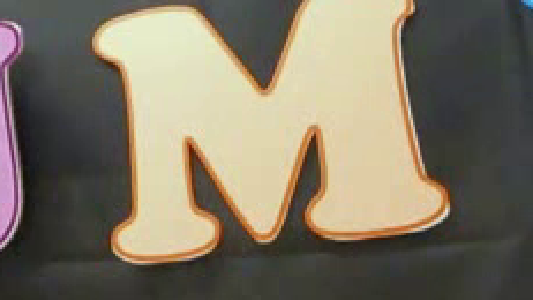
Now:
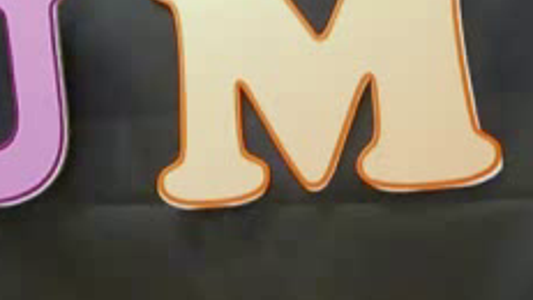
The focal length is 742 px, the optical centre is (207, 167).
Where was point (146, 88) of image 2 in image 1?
[97, 148]
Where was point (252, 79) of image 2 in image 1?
[200, 135]
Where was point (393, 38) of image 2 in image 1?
[337, 89]
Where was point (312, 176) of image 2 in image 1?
[262, 228]
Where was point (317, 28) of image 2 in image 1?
[262, 83]
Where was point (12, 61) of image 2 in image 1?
out of view
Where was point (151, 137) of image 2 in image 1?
[103, 195]
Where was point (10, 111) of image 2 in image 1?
out of view
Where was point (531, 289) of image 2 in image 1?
out of view
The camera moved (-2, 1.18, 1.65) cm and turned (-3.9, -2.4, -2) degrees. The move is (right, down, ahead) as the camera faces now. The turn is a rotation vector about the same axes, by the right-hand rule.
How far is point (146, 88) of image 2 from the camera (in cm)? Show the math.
Same point in image 1: (97, 148)
Lens distortion: too large to triangulate
Depth by eye: about 81.3 cm
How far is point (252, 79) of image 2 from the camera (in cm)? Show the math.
Same point in image 1: (200, 135)
Lens distortion: too large to triangulate
Depth by eye: about 78.3 cm
